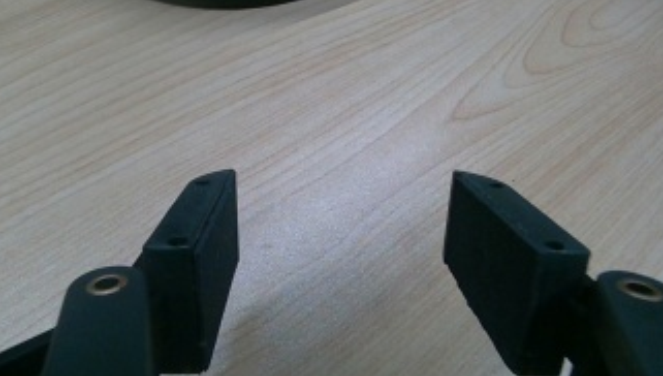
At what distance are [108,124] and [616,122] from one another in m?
0.184

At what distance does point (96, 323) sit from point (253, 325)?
62 mm

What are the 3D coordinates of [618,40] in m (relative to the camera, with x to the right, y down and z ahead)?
(0.126, -0.065, 0.204)

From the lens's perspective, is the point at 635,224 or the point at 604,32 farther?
the point at 604,32

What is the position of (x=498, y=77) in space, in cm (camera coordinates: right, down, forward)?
(6.6, -4.4, 18.2)

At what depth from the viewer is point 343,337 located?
0.381 feet

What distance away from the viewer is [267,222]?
0.439ft

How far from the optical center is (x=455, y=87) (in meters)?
0.176

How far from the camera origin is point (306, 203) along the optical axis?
0.457 ft

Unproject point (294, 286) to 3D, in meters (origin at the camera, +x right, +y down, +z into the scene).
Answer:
(-0.010, 0.027, 0.123)

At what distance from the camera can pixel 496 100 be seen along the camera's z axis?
6.87 inches

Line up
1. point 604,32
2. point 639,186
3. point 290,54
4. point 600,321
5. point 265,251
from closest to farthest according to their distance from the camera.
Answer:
point 600,321 → point 265,251 → point 639,186 → point 290,54 → point 604,32

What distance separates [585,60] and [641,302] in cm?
15.9

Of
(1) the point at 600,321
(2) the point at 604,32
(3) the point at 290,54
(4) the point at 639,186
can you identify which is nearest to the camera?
(1) the point at 600,321

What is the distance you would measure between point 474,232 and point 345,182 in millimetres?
61

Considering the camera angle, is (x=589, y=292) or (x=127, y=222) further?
(x=127, y=222)

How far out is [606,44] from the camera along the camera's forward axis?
0.662 feet

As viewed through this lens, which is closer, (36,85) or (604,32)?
(36,85)

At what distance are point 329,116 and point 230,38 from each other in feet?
0.195

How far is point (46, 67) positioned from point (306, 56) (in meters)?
0.101

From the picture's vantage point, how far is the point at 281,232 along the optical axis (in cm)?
13.2

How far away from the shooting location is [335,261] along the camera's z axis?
0.422 feet

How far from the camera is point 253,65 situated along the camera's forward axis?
6.88 inches
